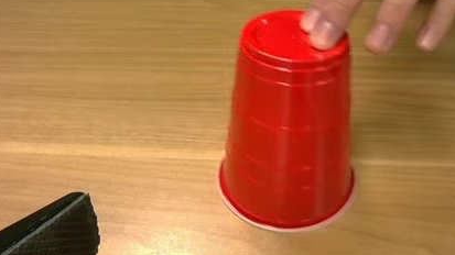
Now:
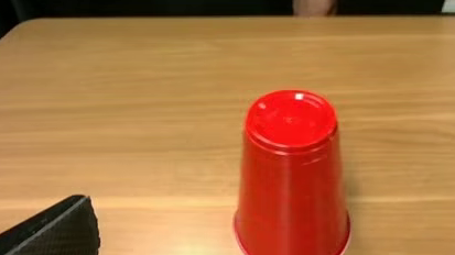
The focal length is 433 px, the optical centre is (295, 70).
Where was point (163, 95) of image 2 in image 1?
[148, 42]
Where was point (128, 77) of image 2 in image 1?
[111, 24]
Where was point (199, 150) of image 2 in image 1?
[185, 97]
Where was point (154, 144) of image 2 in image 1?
[134, 89]
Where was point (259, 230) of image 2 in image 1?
[250, 172]
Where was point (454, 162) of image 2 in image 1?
out of view
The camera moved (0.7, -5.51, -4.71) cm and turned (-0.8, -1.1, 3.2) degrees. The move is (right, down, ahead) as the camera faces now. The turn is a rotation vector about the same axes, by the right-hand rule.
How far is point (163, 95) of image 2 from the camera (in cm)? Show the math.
Match in image 1: (148, 42)
Lens distortion: small
Corrected for the turn = (148, 42) rotated by (0.8, 1.1, -3.2) degrees = (156, 44)
Shift in y = 44 - 95 = -51 px
Pixels from centre = 44 - 70 = -26 px
Depth = (focal length · move down - pixels from centre · move ahead) / shift = (433 · (-5.51) - (-26) · (-4.71)) / (-51) = (-2385.83 - 122.46) / (-51) = -2508.29 / (-51) = 49.2 cm
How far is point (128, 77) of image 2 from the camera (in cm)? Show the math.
Match in image 1: (111, 24)
Lens distortion: small
Corrected for the turn = (111, 24) rotated by (0.8, 1.1, -3.2) degrees = (118, 28)
Shift in y = 28 - 77 = -49 px
Pixels from centre = 28 - 70 = -42 px
Depth = (focal length · move down - pixels from centre · move ahead) / shift = (433 · (-5.51) - (-42) · (-4.71)) / (-49) = (-2385.83 - 197.82) / (-49) = -2583.65 / (-49) = 52.7 cm
